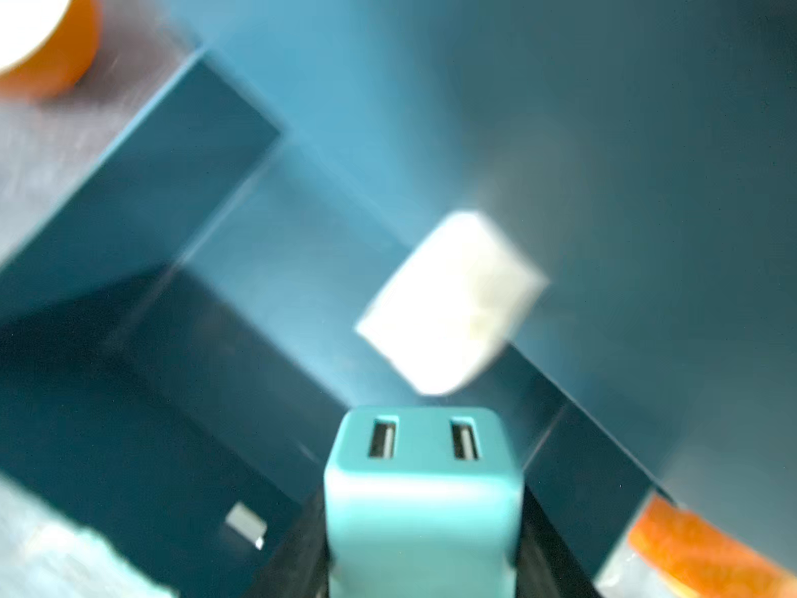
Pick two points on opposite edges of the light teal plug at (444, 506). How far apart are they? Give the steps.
True span ≈ 3.9 cm
Opposite edges: (325, 506), (521, 506)
Apparent span = 521 - 325 = 196 px
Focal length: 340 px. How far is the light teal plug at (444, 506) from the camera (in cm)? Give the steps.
Distance = focal length * true span / apparent span = 340 * 3.9 / 196 = 6.8 cm
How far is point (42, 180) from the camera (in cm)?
20.7
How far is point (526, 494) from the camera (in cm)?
8.4
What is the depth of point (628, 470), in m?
0.11
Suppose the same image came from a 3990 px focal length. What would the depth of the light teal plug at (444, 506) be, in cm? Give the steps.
Distance = focal length * true span / apparent span = 3990 * 3.9 / 196 = 79.4 cm
